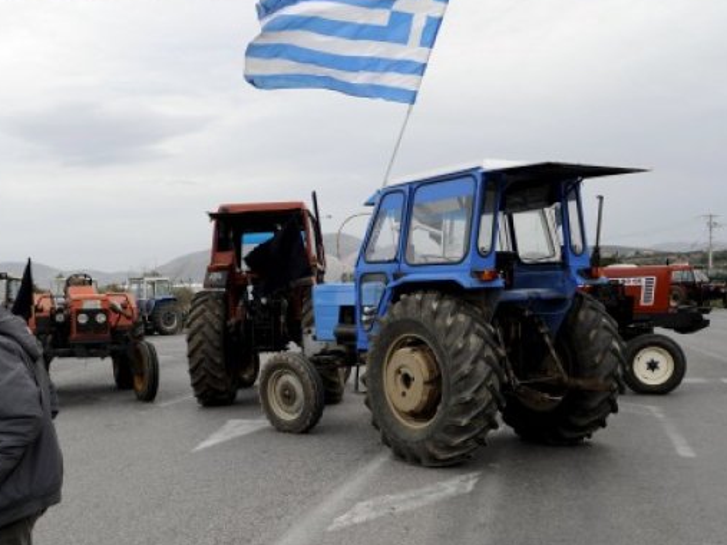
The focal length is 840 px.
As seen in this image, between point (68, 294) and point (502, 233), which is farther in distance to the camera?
point (68, 294)

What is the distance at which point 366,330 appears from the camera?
26.7 ft

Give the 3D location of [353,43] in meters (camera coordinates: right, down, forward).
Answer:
(-0.11, -2.57, 9.49)

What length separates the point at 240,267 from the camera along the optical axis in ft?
37.9

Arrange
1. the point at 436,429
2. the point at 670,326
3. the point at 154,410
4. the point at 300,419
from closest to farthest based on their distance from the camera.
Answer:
1. the point at 436,429
2. the point at 300,419
3. the point at 154,410
4. the point at 670,326

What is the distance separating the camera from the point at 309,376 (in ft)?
27.9

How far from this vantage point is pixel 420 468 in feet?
22.5

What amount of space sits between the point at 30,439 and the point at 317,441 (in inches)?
210

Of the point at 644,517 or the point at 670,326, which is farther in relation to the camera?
the point at 670,326

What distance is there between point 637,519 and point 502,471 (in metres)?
1.55

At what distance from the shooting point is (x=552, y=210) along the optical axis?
779cm

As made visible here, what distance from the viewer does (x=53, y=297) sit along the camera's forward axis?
12805 millimetres

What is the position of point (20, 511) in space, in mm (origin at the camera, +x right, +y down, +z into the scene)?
(-1270, 885, 3101)

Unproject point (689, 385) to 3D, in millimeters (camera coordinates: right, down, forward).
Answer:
(4758, 1646, 12314)

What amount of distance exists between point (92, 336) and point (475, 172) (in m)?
7.07

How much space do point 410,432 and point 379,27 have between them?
4.75 meters

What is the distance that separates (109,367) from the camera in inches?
681

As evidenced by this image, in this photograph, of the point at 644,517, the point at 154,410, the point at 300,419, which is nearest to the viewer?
the point at 644,517

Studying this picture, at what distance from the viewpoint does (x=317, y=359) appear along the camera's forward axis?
354 inches

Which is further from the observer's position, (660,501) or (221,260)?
(221,260)

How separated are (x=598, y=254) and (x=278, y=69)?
422 cm

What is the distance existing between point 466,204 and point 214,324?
4.52 metres

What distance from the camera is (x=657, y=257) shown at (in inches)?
2236
